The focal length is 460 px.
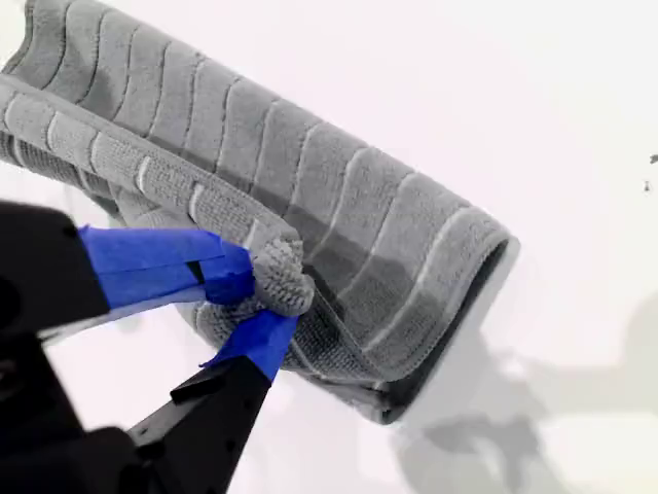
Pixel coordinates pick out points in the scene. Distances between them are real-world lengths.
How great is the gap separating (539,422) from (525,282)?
55 mm

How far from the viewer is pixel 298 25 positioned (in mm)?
202

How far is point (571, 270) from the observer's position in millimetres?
159

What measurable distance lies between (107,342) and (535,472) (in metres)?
0.289

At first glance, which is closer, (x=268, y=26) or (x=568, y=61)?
(x=568, y=61)

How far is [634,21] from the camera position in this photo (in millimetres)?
136

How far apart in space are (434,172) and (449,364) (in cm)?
7.9

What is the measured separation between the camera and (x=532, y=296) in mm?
168

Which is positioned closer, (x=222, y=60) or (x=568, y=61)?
(x=568, y=61)

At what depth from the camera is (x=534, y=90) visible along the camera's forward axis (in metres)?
0.154

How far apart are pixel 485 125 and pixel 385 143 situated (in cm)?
4.0

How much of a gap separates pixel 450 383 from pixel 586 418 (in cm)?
5.0

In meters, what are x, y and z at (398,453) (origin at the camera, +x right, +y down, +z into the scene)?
(0.030, 0.094, 0.213)

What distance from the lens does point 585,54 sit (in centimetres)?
14.5

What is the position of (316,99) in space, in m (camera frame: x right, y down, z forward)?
(-0.007, -0.063, 0.201)

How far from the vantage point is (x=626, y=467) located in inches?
6.39

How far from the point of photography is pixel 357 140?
7.45 inches

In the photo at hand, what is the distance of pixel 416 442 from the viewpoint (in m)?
0.207

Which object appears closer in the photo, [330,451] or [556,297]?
[556,297]

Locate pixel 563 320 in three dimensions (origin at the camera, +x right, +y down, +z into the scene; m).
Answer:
(0.081, 0.026, 0.164)
